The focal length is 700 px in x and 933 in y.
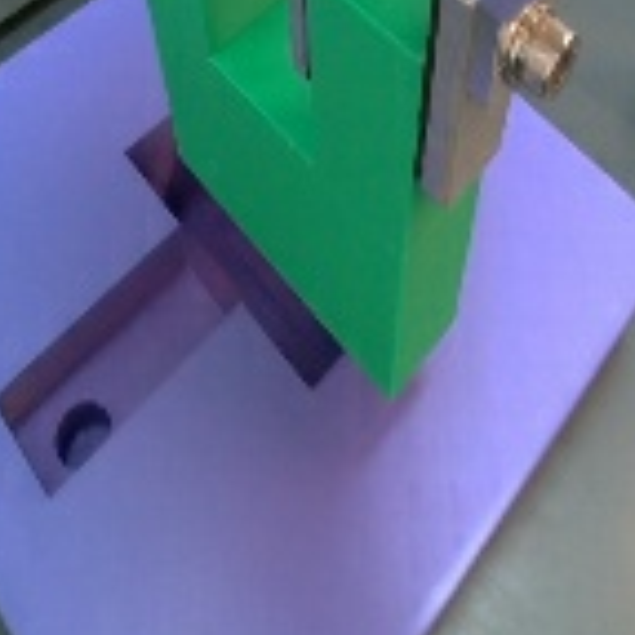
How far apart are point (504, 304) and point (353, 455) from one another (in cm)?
6.8

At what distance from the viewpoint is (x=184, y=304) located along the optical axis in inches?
10.45

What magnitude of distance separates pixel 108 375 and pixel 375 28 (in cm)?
16.2

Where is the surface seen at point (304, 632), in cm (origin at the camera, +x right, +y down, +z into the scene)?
(-0.4, 6.6, 20.1)

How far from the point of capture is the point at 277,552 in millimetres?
210

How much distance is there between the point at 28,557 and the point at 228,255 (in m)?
0.122

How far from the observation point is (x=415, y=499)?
216 millimetres

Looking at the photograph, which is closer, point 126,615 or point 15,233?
point 126,615

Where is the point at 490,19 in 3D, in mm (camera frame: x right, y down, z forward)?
(28, -36, 107)

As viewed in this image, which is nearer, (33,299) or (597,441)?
(33,299)

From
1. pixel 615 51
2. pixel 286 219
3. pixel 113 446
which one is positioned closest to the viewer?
pixel 286 219

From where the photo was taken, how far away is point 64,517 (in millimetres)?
213

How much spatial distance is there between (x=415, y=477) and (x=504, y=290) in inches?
2.45

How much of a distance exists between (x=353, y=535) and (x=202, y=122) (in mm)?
104

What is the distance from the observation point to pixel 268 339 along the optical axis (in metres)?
0.236

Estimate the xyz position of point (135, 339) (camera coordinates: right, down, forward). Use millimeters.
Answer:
(-67, 6, 259)

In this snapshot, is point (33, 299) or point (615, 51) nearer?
point (33, 299)

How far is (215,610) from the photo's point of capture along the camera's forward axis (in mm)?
203

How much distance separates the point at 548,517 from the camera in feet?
0.885

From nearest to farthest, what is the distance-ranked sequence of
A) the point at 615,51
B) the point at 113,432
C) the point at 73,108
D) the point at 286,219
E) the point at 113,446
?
the point at 286,219, the point at 113,446, the point at 113,432, the point at 73,108, the point at 615,51

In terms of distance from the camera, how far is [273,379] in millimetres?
231

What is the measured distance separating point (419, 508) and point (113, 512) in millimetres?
92

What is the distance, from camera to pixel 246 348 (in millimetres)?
235
